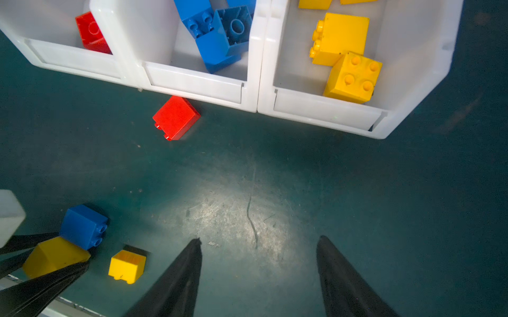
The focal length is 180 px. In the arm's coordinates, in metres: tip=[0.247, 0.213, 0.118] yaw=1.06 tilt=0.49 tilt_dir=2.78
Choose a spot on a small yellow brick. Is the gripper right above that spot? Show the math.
Small yellow brick: at (127, 262)
Going straight down, the gripper lands at: (260, 197)
Error right in the picture ~ -0.148 m
Error up in the picture ~ -0.066 m
Picture right, in the arm's axes = (cos(yaw), sin(yaw)) = (cos(1.06), sin(1.06)) = (0.489, 0.872)
Picture up, in the arm's axes = (-sin(yaw), cos(yaw)) = (-0.872, 0.489)
Move = error right * picture right + error up * picture up = -0.148 * (0.489, 0.872) + (-0.066) * (-0.872, 0.489) = (-0.015, -0.161) m
Target = tip + move = (0.247, 0.213) + (-0.015, -0.161) = (0.232, 0.052) m
Distance to move = sqrt((-0.015)**2 + (-0.161)**2) = 0.162 m
Lined up (within 0.02 m)? 0.162 >= 0.02, so no
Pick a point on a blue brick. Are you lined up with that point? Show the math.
Blue brick: at (83, 227)
Going straight down, the gripper lands at: (260, 197)
Error right in the picture ~ -0.201 m
Error up in the picture ~ -0.030 m
Picture right, in the arm's axes = (cos(yaw), sin(yaw)) = (cos(1.06), sin(1.06)) = (0.489, 0.872)
Picture up, in the arm's axes = (-sin(yaw), cos(yaw)) = (-0.872, 0.489)
Move = error right * picture right + error up * picture up = -0.201 * (0.489, 0.872) + (-0.030) * (-0.872, 0.489) = (-0.072, -0.190) m
Target = tip + move = (0.247, 0.213) + (-0.072, -0.190) = (0.175, 0.023) m
Distance to move = sqrt((-0.072)**2 + (-0.190)**2) = 0.203 m
Lined up (within 0.02 m)? 0.203 >= 0.02, so no
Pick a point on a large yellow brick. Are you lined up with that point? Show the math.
Large yellow brick: at (339, 36)
Going straight down, the gripper lands at: (260, 197)
Error right in the picture ~ 0.075 m
Error up in the picture ~ 0.146 m
Picture right, in the arm's axes = (cos(yaw), sin(yaw)) = (cos(1.06), sin(1.06)) = (0.489, 0.872)
Picture up, in the arm's axes = (-sin(yaw), cos(yaw)) = (-0.872, 0.489)
Move = error right * picture right + error up * picture up = 0.075 * (0.489, 0.872) + 0.146 * (-0.872, 0.489) = (-0.091, 0.137) m
Target = tip + move = (0.247, 0.213) + (-0.091, 0.137) = (0.156, 0.350) m
Distance to move = sqrt((-0.091)**2 + 0.137**2) = 0.164 m
Lined up (within 0.02 m)? 0.164 >= 0.02, so no
